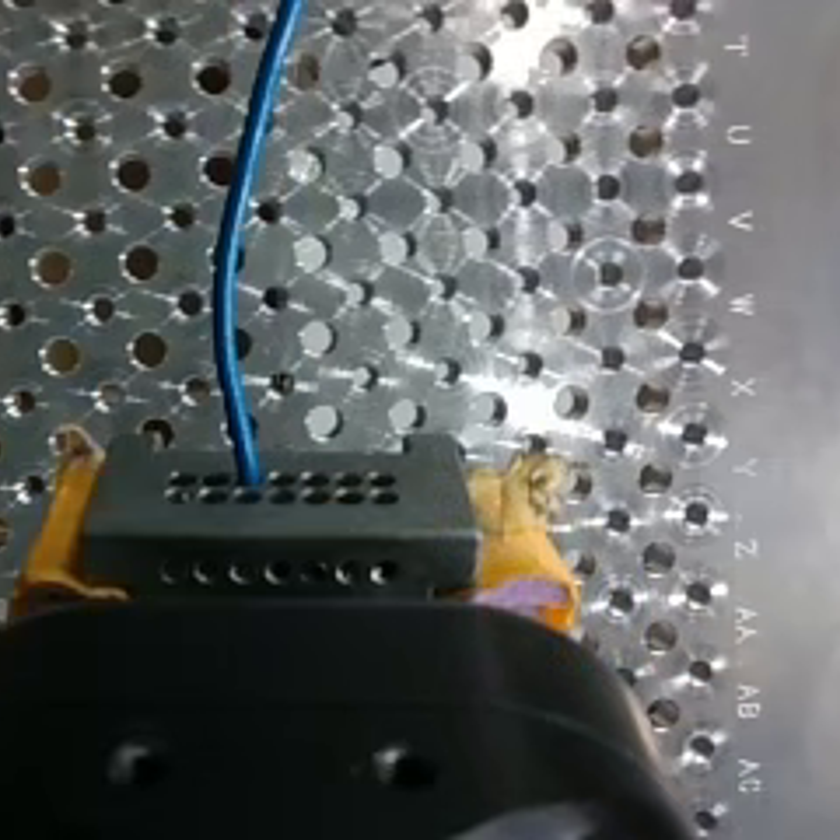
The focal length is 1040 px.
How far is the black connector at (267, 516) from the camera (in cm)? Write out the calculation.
True size: about 4.1 cm
Edge pixels: (85, 516), (470, 516)
Apparent size = 470 - 85 = 385 px
Distance from the camera = focal length * true size / apparent size = 1040 * 4.1 / 385 = 11.1 cm
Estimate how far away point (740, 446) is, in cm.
25.9
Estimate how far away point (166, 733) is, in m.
0.074
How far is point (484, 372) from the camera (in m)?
0.251
